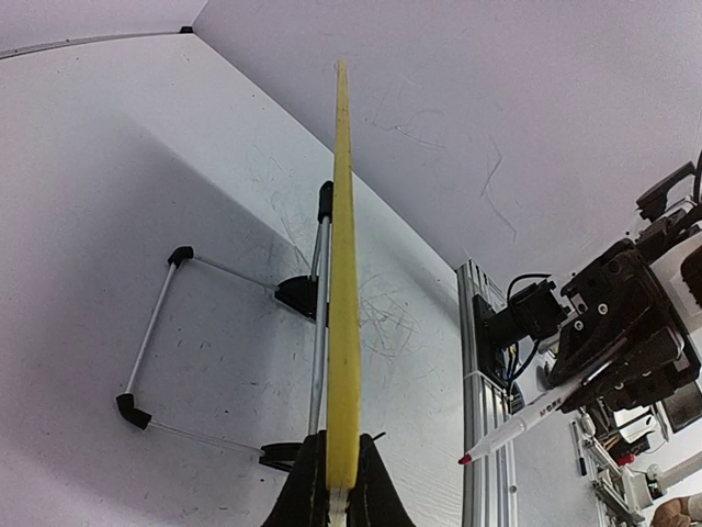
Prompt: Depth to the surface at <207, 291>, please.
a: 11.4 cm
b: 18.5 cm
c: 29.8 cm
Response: c

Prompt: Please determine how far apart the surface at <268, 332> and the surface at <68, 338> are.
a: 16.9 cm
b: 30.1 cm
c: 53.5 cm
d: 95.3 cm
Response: a

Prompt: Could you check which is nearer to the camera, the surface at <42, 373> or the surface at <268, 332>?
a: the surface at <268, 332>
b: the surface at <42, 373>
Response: b

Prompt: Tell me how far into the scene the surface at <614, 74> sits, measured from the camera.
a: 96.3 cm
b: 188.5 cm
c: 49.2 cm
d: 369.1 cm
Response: c

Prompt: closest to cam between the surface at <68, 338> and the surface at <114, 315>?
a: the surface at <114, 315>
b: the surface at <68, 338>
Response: b

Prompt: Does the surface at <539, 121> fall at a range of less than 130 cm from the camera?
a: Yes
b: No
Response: a

